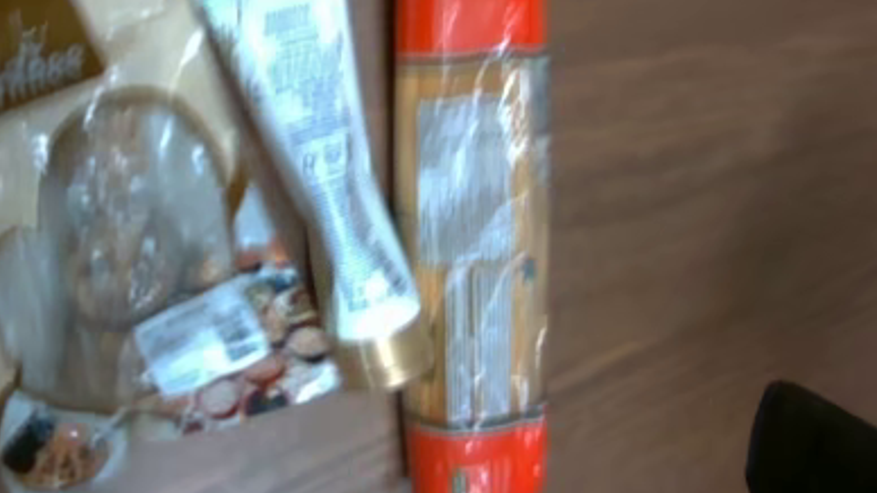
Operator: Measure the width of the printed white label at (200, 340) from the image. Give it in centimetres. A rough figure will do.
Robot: 4cm
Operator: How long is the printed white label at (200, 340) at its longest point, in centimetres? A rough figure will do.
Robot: 5cm
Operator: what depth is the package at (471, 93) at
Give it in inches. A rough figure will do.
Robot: 13in
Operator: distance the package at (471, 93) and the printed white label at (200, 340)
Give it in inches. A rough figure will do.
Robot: 7in
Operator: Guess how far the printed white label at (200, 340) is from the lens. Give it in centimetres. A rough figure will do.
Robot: 33cm
